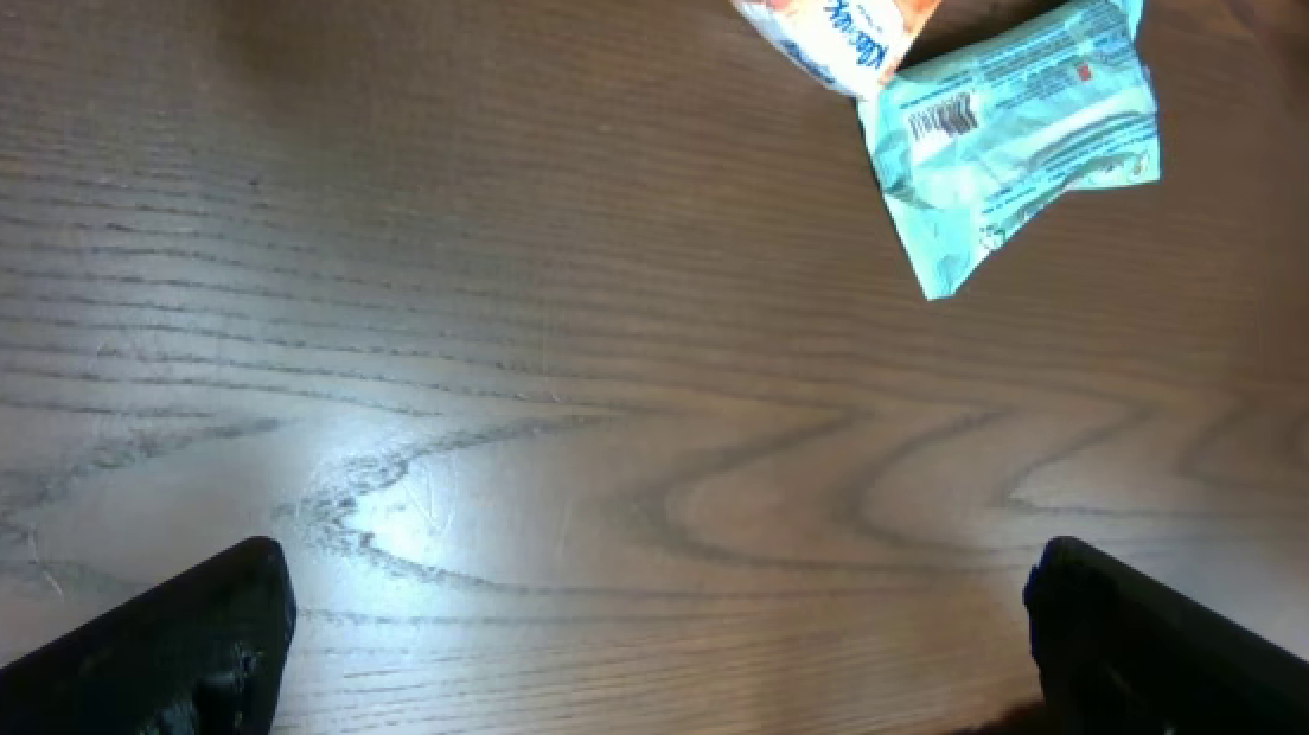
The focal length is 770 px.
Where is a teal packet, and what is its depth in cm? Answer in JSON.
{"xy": [1013, 122], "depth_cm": 26.0}
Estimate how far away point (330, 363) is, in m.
0.229
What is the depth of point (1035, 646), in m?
0.094
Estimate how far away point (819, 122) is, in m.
0.267
